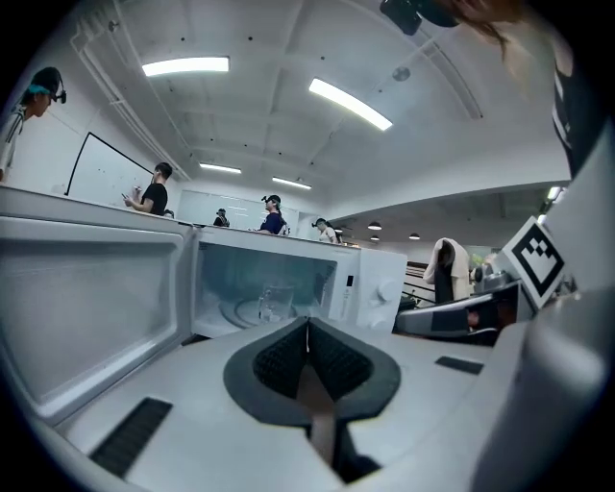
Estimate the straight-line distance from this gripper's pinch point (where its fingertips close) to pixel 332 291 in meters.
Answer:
0.184

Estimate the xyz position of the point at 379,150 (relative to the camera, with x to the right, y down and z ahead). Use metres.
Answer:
(1.935, -2.599, 3.271)

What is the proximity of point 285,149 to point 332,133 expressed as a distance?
5.350 ft

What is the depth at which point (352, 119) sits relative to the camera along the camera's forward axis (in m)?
2.501

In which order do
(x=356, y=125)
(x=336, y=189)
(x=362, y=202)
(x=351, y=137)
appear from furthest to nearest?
(x=336, y=189)
(x=362, y=202)
(x=351, y=137)
(x=356, y=125)

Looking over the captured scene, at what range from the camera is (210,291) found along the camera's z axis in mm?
338

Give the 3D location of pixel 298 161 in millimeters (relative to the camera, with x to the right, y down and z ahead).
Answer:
(-315, -2958, 4650)

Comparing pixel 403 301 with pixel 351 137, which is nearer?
pixel 403 301

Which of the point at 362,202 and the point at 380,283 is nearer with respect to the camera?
the point at 380,283

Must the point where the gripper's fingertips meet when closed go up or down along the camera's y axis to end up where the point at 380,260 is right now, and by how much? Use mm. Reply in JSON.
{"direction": "up", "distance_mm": 26}

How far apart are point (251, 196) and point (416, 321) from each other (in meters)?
5.702

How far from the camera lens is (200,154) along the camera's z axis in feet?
12.690

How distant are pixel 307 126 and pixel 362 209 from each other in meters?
2.661

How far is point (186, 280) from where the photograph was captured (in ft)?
0.766

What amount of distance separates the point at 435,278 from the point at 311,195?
5519 millimetres

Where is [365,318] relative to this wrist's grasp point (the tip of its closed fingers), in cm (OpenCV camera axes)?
(10.5, 8.7, 14.4)

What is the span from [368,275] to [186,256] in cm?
34.4

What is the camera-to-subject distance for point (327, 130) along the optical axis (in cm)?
301.6

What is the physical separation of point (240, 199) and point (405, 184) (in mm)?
5063

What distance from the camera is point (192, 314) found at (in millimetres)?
247

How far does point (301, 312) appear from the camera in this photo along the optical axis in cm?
33.9

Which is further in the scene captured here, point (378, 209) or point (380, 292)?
point (378, 209)

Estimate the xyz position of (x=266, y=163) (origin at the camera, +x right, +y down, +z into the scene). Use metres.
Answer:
(-1.447, -2.941, 4.658)

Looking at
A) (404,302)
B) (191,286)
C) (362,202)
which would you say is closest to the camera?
(191,286)

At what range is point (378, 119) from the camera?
4.967 ft

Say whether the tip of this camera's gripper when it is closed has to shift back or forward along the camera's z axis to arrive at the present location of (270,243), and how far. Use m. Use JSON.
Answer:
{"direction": "forward", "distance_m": 0.157}

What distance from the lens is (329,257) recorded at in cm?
27.9
